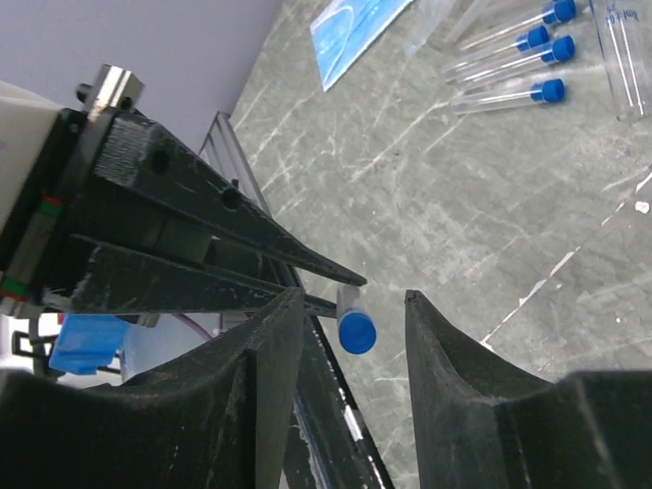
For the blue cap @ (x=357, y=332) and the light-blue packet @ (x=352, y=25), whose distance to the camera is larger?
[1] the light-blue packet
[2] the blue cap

1

